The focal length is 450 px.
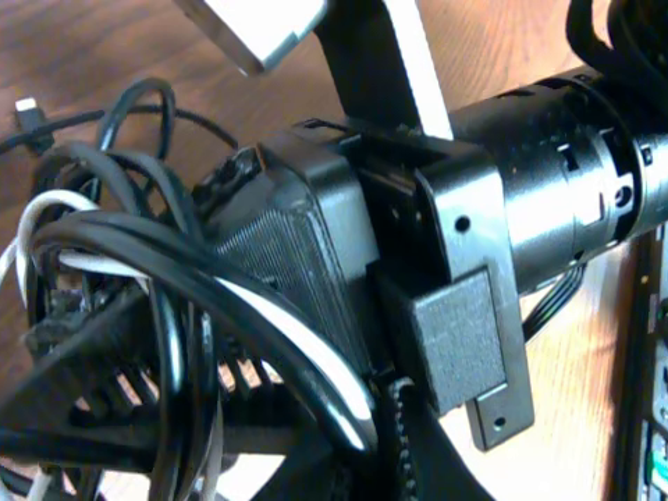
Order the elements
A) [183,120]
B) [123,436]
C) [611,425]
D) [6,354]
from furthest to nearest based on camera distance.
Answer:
[611,425] > [183,120] > [6,354] > [123,436]

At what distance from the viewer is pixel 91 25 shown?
0.252 m

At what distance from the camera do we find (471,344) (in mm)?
82

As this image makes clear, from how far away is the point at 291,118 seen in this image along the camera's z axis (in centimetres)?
29.3

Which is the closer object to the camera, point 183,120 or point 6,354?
point 6,354

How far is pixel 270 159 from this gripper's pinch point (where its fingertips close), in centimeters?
5.8

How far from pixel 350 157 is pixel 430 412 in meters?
0.053

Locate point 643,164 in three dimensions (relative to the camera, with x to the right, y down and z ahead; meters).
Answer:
(0.080, -0.022, 0.109)

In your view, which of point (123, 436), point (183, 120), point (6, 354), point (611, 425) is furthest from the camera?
point (611, 425)

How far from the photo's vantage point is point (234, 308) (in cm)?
7.4

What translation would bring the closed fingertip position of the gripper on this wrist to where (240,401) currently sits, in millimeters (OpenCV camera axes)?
(-28, -1, 4)

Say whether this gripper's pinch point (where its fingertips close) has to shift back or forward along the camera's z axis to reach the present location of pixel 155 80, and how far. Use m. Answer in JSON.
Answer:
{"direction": "forward", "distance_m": 0.152}

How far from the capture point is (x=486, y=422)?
3.54 inches

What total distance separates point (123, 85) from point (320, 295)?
21.8cm

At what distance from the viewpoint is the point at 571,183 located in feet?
0.348

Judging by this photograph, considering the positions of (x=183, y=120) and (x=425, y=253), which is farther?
(x=183, y=120)

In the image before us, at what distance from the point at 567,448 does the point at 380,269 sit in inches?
12.07

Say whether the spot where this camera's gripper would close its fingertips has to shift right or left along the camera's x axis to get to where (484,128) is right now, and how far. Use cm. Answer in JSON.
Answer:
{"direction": "right", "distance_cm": 3.0}

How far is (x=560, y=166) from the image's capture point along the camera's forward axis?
0.106 meters

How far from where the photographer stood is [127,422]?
0.099 meters

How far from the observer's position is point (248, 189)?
0.294 feet

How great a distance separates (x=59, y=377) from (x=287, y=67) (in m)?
0.262

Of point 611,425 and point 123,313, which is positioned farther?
point 611,425

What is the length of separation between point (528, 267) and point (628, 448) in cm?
31.3

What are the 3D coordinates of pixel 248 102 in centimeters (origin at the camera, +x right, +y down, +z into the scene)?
(-5.2, -9.1, 28.3)

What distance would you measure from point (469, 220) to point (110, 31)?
0.259m

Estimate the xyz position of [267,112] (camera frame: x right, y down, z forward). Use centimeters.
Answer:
(-4.1, -8.7, 28.7)
